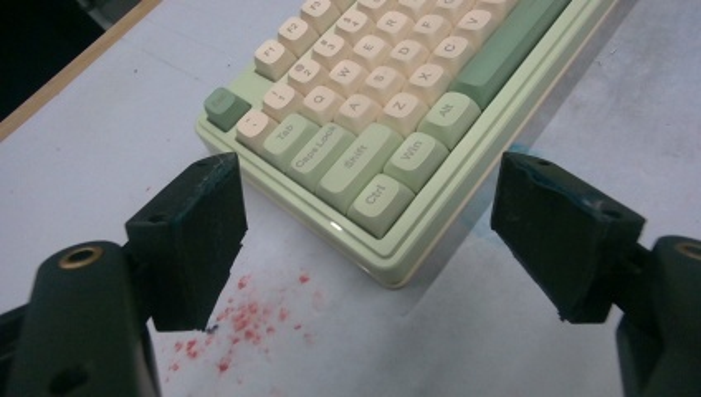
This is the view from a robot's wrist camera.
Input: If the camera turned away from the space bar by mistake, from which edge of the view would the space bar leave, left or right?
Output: right
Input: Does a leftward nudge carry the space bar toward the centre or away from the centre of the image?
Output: toward the centre
